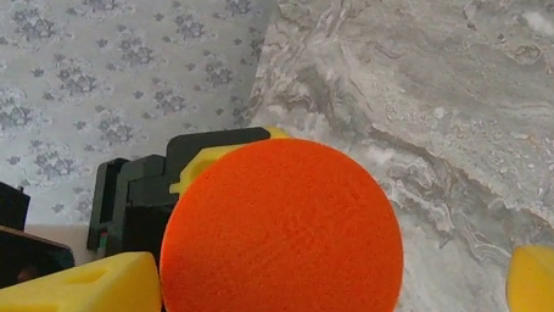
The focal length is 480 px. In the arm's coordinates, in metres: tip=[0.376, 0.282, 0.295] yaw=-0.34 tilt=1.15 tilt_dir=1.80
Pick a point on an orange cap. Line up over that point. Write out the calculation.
Orange cap: pixel (281, 250)
Where the gripper would land: (333, 272)
Offset right in the picture ≈ -0.006 m
Offset up in the picture ≈ 0.005 m
Picture right, in the arm's axes = (cos(yaw), sin(yaw)) = (cos(-0.34), sin(-0.34)) = (0.943, -0.333)
Picture up, in the arm's axes = (-sin(yaw), cos(yaw)) = (0.333, 0.943)
Move = offset right * picture right + offset up * picture up = -0.006 * (0.943, -0.333) + 0.005 * (0.333, 0.943) = (-0.004, 0.007) m
Target = tip + move = (0.376, 0.282) + (-0.004, 0.007) = (0.372, 0.289) m
Length of the move = sqrt((-0.004)^2 + 0.007^2) = 0.008 m
Lined up to begin with (within 0.02 m)? 0.008 < 0.02, so yes
